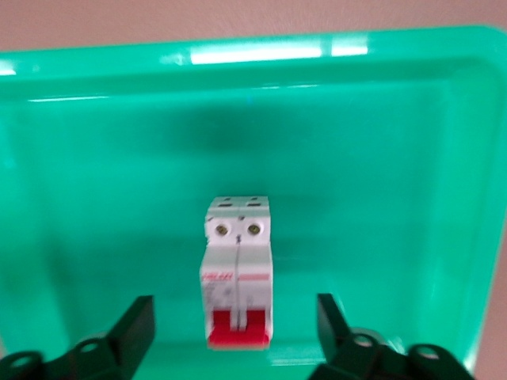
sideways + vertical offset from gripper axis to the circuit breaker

0.1 in right / 0.8 in up

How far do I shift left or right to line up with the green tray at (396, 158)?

4.1 in right

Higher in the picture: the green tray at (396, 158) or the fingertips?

The green tray at (396, 158)

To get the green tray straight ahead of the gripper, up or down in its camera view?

Up

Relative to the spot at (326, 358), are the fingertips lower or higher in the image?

Higher

